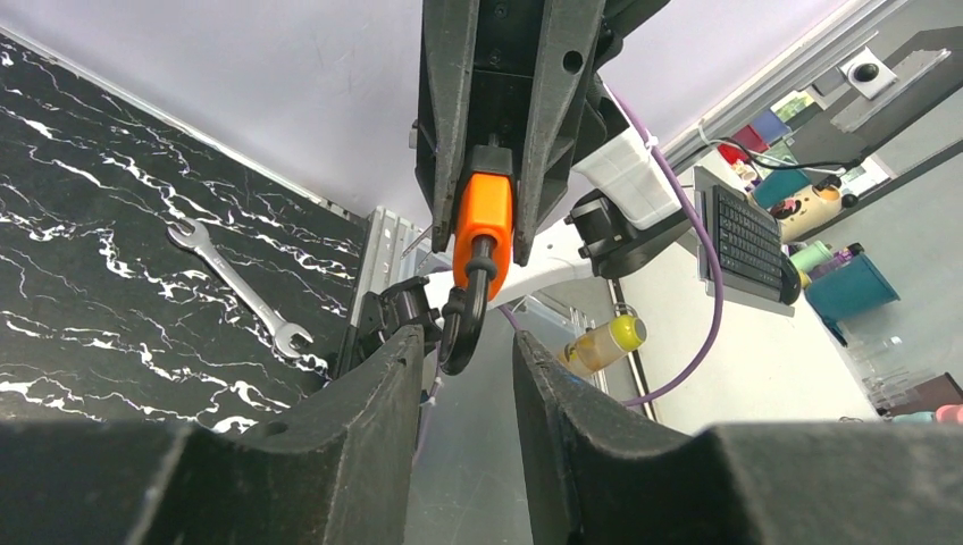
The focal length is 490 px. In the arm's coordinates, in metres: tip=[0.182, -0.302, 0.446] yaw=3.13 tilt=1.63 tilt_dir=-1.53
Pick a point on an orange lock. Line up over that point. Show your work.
Orange lock: at (486, 199)
Going straight down, the gripper lands at: (464, 335)
Offset right in the image ≈ -0.005 m (as if seen from straight overhead; perspective puts the point's pixel right of the landing spot)
Offset up in the image ≈ 0.047 m
Image right, in the arm's axes = (cos(yaw), sin(yaw)) = (cos(3.13), sin(3.13)) = (-1.000, 0.012)
Image up, in the arm's axes = (-sin(yaw), cos(yaw)) = (-0.012, -1.000)
Move = offset right × image right + offset up × image up = -0.005 × (-1.000, 0.012) + 0.047 × (-0.012, -1.000) = (0.004, -0.047) m
Goal = tip + move = (0.182, -0.302) + (0.004, -0.047) = (0.186, -0.349) m
Length of the move = √(0.004² + (-0.047)²) = 0.047 m
Lined up before the move (within 0.02 m)? 0.047 ≥ 0.02, so no
